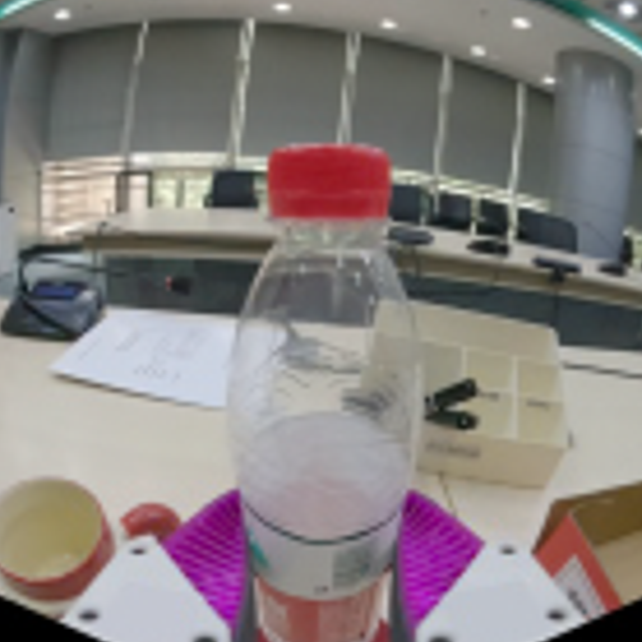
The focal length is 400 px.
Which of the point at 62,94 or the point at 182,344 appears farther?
the point at 62,94

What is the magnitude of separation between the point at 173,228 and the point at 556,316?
179.4cm

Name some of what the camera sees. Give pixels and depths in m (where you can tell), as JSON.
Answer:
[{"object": "clear plastic bottle", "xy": [330, 394]}, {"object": "red screw cap", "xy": [330, 187], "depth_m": 0.084}, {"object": "small cup", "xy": [43, 533], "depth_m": 0.180}]

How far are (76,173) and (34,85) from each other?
4.403 ft

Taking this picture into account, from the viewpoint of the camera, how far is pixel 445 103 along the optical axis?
14.893ft

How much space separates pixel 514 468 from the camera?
0.335 m

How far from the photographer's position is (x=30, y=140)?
3340 millimetres

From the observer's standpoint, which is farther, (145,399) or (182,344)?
(182,344)

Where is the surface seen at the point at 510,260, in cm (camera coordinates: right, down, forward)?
(80.5, -26.0, 157.6)

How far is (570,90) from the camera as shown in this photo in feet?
9.847

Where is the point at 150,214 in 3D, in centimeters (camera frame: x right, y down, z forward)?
(-93.3, -58.3, 201.4)

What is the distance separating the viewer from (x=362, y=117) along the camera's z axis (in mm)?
4480

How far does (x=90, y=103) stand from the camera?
3.688m

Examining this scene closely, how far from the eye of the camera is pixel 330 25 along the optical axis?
382.7 cm

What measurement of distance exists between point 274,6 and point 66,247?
3.722 metres

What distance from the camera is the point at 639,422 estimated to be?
1.477ft

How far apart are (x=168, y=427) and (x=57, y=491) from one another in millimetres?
208

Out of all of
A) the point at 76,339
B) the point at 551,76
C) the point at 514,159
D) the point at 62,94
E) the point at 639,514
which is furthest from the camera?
the point at 514,159
